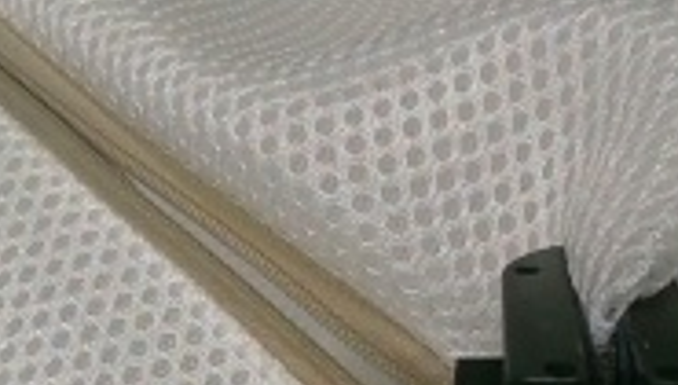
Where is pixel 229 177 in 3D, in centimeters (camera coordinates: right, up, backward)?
(-1.7, 0.2, -14.0)

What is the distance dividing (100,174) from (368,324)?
2.78 inches

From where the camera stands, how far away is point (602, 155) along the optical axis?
110 mm

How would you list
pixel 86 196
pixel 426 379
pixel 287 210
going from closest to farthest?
1. pixel 426 379
2. pixel 287 210
3. pixel 86 196

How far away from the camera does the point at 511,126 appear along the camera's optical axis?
0.118 meters

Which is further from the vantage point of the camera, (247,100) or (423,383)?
(247,100)

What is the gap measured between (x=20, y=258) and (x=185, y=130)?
40mm

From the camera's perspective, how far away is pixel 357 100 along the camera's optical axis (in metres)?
0.126

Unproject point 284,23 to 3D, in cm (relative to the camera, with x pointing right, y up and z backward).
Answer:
(-1.1, 3.7, -18.9)

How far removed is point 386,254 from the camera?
0.383ft

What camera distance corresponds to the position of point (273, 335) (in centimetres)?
12.5

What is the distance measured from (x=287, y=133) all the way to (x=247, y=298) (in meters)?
0.027

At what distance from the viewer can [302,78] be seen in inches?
5.38

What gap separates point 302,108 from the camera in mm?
130

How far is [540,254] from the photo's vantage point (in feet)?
0.359

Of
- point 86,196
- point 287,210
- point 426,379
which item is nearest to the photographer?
point 426,379

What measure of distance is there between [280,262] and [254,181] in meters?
0.013

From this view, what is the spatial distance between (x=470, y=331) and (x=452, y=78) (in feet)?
0.126

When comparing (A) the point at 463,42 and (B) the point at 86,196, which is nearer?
(A) the point at 463,42

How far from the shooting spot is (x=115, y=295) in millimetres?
142

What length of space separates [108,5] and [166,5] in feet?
0.040

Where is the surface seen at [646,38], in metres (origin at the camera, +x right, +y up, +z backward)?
(0.044, 0.022, -0.111)
